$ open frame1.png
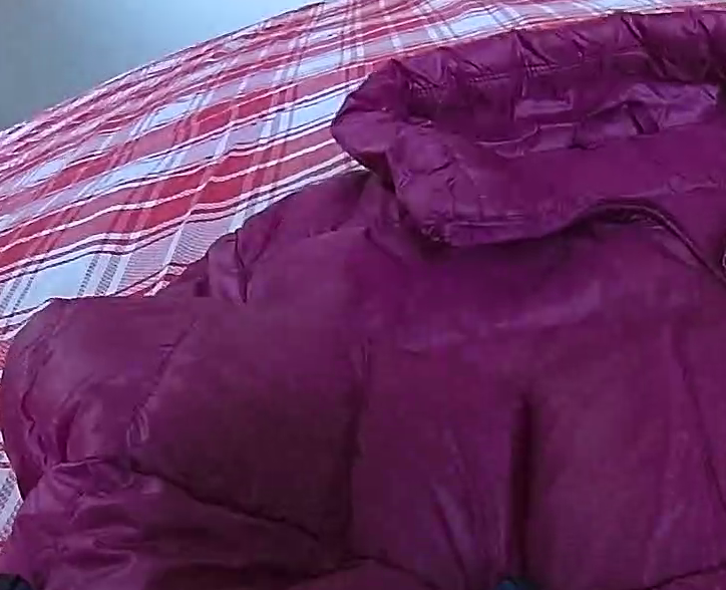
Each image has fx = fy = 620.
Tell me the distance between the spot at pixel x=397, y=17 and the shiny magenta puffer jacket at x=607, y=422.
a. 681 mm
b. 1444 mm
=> a
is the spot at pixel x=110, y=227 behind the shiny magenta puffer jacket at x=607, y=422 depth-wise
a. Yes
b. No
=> a
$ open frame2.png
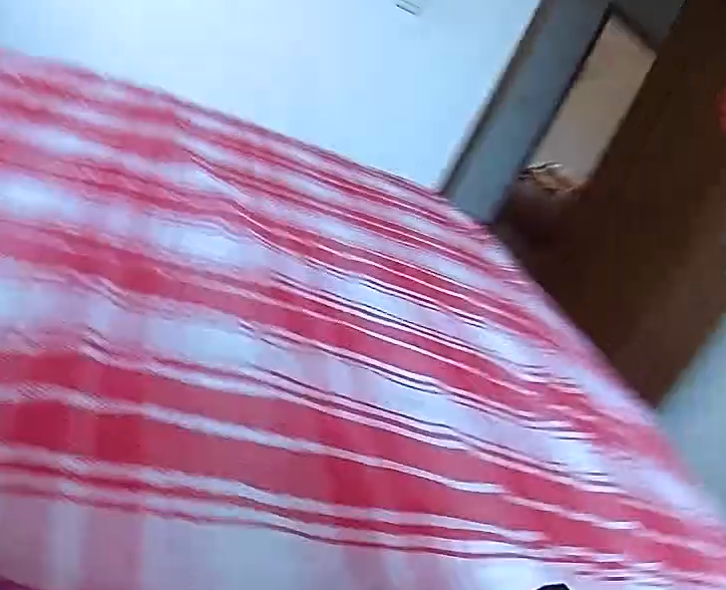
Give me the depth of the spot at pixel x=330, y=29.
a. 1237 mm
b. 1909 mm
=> b
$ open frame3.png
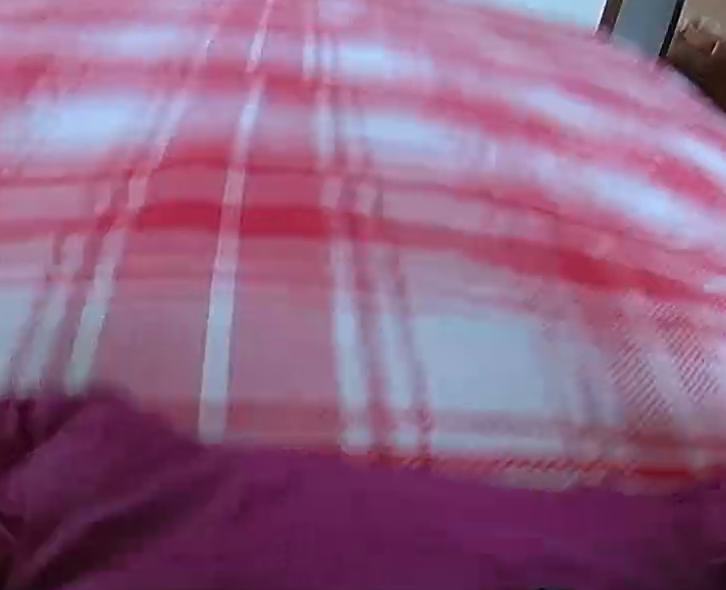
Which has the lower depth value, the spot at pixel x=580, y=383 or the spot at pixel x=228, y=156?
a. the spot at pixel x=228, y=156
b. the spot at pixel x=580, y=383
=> b
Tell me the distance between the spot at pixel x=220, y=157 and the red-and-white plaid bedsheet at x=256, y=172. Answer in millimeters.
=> 20 mm
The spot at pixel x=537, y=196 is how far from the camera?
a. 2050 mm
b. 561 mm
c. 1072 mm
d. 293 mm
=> d
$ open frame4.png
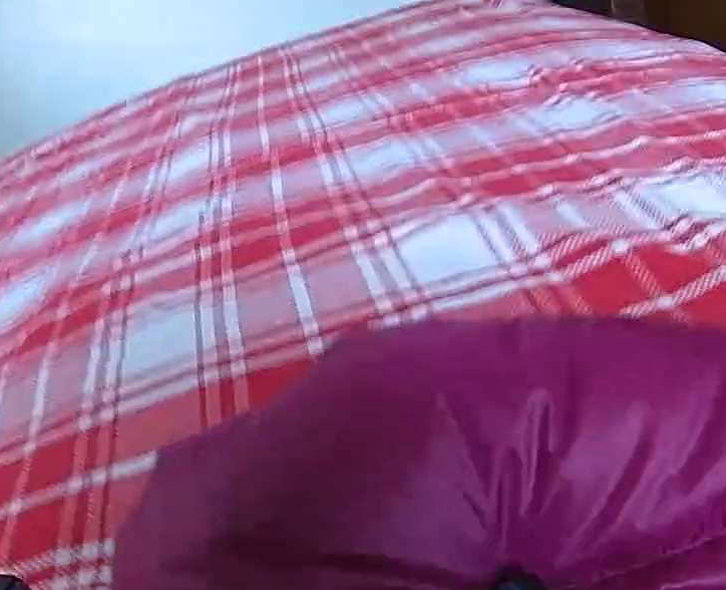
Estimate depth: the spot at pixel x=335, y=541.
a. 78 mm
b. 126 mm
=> b
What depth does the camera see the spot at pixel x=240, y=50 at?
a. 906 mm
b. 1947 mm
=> b
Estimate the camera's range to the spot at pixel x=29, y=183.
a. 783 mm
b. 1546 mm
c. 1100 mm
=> a
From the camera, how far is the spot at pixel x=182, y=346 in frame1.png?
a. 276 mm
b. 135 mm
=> b
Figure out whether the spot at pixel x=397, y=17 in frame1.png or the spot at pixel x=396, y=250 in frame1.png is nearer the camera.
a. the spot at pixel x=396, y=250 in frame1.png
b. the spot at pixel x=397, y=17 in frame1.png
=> a
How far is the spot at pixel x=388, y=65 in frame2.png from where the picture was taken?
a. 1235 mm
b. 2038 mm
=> b
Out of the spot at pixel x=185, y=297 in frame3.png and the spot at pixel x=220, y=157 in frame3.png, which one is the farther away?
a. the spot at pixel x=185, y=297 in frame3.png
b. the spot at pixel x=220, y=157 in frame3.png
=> b
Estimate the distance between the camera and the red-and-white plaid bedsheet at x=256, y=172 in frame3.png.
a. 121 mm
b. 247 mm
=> b
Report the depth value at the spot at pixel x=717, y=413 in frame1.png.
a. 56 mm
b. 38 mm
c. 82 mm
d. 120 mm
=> d
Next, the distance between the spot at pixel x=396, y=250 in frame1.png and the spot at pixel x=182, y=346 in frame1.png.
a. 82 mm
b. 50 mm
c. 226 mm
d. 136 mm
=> a
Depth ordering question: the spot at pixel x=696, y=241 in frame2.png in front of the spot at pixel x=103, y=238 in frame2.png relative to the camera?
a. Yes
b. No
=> b
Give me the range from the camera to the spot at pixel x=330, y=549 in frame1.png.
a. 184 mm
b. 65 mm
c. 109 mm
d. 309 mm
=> c
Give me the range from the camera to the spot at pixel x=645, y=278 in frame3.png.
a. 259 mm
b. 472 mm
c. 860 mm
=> a
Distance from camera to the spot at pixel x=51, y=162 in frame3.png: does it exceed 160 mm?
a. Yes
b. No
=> a
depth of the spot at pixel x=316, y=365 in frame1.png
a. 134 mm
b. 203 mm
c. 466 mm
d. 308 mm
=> a
